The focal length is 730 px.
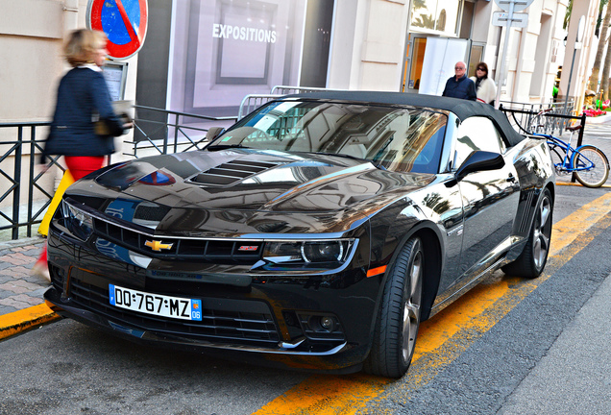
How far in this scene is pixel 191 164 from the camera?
412 centimetres

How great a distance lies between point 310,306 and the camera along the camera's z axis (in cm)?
316

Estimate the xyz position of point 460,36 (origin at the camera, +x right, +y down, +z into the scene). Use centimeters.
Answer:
(417, -460, 1958)

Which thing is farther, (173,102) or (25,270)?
(173,102)

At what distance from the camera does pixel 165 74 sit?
970 centimetres

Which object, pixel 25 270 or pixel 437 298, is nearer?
pixel 437 298

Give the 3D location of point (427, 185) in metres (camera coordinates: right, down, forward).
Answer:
(0.66, -0.12, 3.96)

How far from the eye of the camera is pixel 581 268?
256 inches

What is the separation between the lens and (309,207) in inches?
132

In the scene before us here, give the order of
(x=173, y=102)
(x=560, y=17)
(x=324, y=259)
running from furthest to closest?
(x=560, y=17), (x=173, y=102), (x=324, y=259)

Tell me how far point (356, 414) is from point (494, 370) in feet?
3.40

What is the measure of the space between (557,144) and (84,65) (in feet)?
29.7

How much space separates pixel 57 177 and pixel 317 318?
202 inches

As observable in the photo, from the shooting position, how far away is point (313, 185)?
3.69 metres

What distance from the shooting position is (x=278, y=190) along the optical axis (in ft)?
11.7

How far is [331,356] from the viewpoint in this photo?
10.7 feet

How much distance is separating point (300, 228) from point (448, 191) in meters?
1.25

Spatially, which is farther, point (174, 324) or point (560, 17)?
point (560, 17)

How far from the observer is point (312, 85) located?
43.3ft

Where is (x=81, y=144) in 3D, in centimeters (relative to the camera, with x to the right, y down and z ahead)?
(-146, -41, 473)

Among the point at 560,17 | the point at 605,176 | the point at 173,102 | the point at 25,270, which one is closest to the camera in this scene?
the point at 25,270

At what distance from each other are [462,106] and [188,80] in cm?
596

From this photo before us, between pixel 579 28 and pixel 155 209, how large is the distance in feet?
64.4
